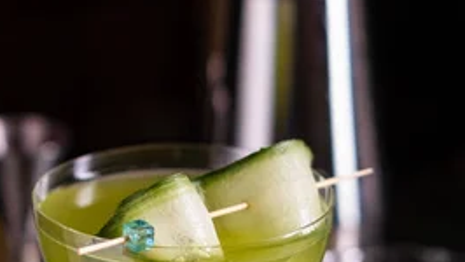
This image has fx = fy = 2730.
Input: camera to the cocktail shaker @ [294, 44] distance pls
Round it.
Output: The cocktail shaker @ [294, 44] sits 112 centimetres from the camera.
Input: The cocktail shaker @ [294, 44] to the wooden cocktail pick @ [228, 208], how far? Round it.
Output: The segment joining the cocktail shaker @ [294, 44] and the wooden cocktail pick @ [228, 208] has a length of 22 centimetres.
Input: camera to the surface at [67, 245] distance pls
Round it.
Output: The scene depth at the surface at [67, 245] is 93 centimetres.
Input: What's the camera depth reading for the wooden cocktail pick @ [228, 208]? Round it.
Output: The range from the camera to the wooden cocktail pick @ [228, 208] is 92 centimetres.
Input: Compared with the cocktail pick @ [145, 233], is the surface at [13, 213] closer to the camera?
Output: no
